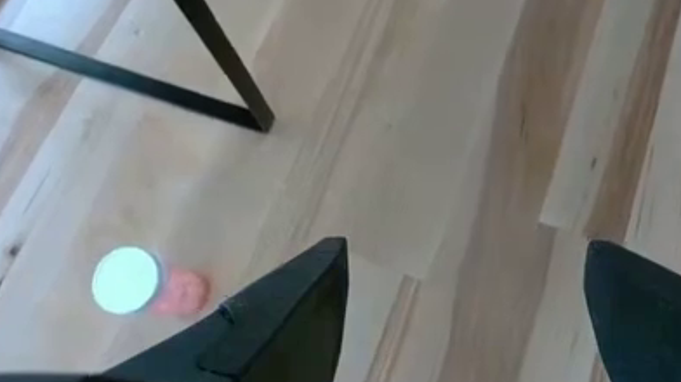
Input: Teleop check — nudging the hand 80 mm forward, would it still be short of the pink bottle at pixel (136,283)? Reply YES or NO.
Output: YES.
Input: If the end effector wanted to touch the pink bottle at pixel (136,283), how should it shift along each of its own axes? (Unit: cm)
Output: Left: 15.7 cm, down: 9.6 cm, forward: 14.9 cm.
